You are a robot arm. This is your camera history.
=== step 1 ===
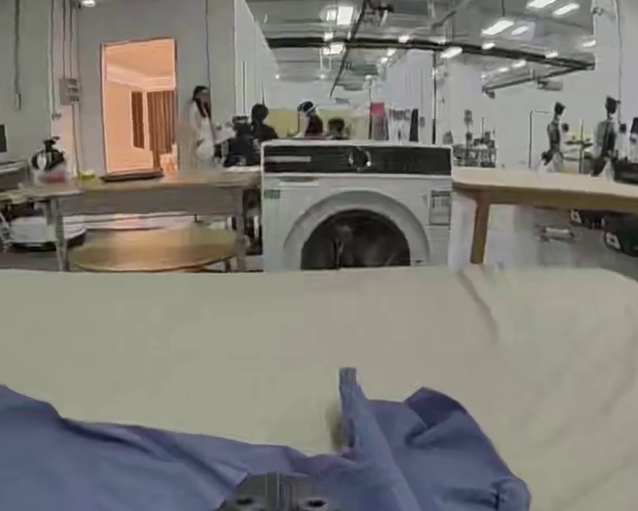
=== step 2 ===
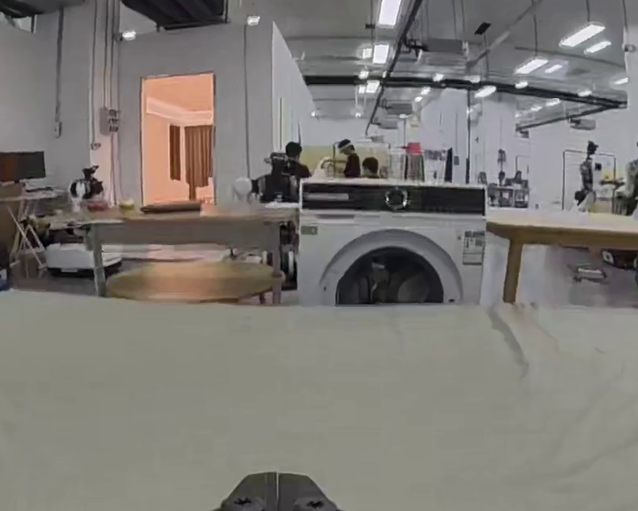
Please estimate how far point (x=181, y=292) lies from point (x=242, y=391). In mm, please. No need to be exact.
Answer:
1139 millimeters.
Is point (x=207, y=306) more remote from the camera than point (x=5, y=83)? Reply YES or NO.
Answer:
NO.
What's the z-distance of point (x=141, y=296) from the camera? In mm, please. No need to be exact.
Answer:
1590 millimeters.
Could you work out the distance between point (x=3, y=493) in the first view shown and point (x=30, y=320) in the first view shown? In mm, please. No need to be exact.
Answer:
459 millimeters.
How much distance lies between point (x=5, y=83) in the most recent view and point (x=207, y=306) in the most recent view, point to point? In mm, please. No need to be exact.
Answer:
5672 millimeters.
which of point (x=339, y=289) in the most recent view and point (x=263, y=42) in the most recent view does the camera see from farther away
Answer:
Point (x=263, y=42) in the most recent view.
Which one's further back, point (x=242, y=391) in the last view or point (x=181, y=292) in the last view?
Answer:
Point (x=181, y=292) in the last view.
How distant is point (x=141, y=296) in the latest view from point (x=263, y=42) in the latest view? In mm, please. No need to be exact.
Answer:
5474 millimeters.
